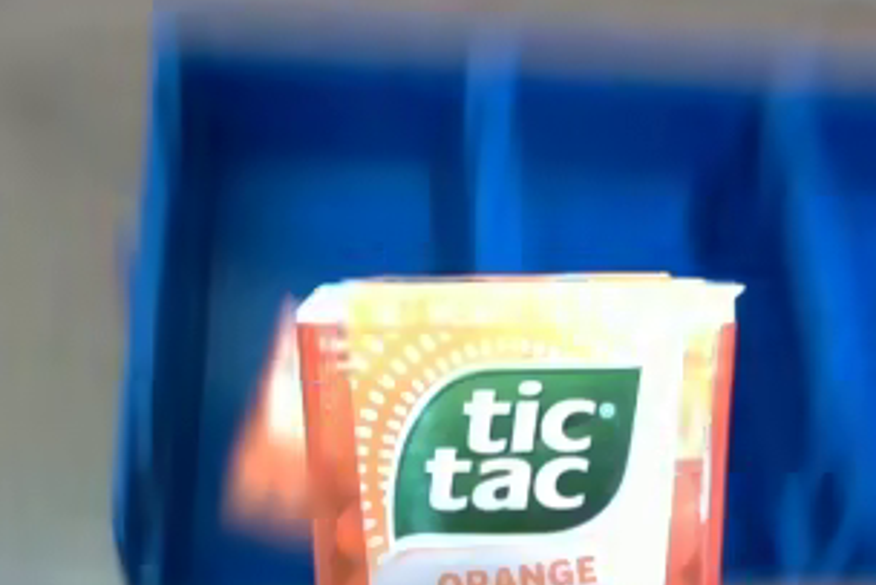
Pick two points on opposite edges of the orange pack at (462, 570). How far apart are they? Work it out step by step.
True span ≈ 3.3 cm
Endpoints: (318, 570), (718, 570)
Apparent span = 718 - 318 = 400 px
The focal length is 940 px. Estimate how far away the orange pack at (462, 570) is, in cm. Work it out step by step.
Depth = focal length * true span / apparent span = 940 * 3.3 / 400 = 7.8 cm
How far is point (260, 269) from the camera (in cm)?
32.4
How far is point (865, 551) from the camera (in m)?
0.31
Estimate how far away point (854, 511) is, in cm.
26.4
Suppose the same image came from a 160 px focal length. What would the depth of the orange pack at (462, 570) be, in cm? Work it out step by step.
Depth = focal length * true span / apparent span = 160 * 3.3 / 400 = 1.3 cm
